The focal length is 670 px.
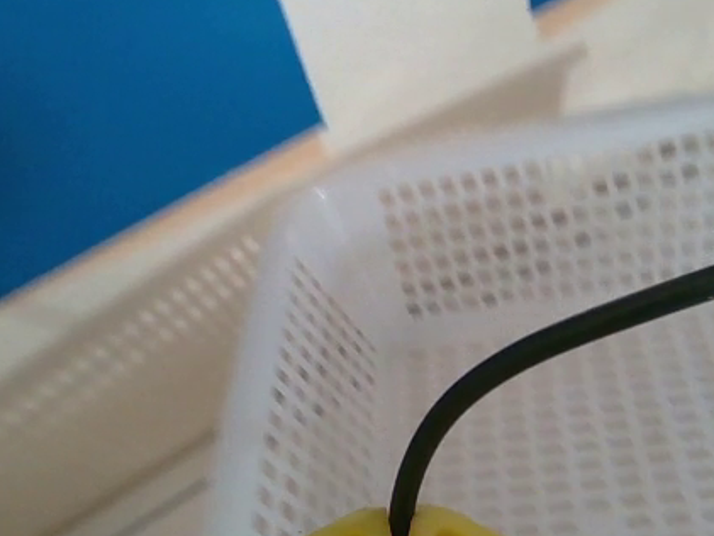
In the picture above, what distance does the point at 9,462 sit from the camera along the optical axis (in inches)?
13.42

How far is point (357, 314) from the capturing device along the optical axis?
0.345m

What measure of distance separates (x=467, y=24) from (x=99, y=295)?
0.219 m

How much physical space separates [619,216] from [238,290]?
19.8cm

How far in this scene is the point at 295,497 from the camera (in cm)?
25.0

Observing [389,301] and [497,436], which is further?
[389,301]

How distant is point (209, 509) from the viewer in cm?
22.2

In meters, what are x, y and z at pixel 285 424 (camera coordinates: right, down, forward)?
(-0.028, 0.061, 0.260)

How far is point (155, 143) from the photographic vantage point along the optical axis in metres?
0.290

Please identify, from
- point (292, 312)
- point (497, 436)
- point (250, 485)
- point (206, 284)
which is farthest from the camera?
point (206, 284)

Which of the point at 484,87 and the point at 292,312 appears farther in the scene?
the point at 484,87

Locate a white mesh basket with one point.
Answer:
(324, 335)

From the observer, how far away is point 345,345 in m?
0.328

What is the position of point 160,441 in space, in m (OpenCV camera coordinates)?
(-0.112, 0.099, 0.381)

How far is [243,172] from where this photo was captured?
1.040 ft

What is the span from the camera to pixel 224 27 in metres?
0.277

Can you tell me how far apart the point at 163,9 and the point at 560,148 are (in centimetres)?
18.2

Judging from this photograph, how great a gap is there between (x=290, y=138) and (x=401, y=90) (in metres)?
0.061

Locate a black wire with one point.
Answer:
[611,316]
